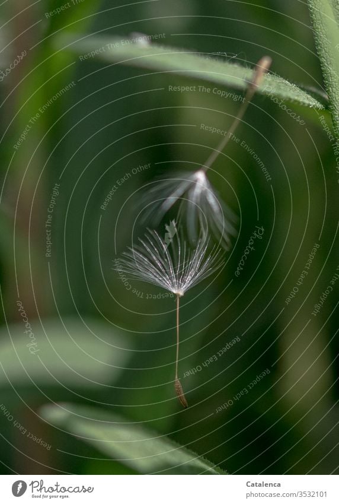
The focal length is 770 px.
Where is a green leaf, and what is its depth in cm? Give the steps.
Location: (186, 66)
Edges: (58, 37), (326, 99)
Size in pixels = sqrt((326 - 58)**2 + (99 - 37)**2) = 275 px
True size ~ 2.1 cm
Depth = focal length * true size / size in pixels = 770 * 2.1 / 275 = 5.9 cm
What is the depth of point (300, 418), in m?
0.061
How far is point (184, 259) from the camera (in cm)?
6.0
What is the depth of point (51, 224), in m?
0.061
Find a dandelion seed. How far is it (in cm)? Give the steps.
Location: (200, 186)
Edges: (189, 238), (266, 56)
Size in pixels = sqrt((266 - 189)**2 + (238 - 56)**2) = 198 px
True size ~ 1.5 cm
Depth = focal length * true size / size in pixels = 770 * 1.5 / 198 = 5.8 cm
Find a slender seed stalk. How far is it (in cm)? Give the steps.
Location: (243, 108)
Edges: (205, 172), (269, 57)
Size in pixels = sqrt((269 - 205)**2 + (172 - 57)**2) = 132 px
True size ~ 1.0 cm
Depth = focal length * true size / size in pixels = 770 * 1.0 / 132 = 5.8 cm
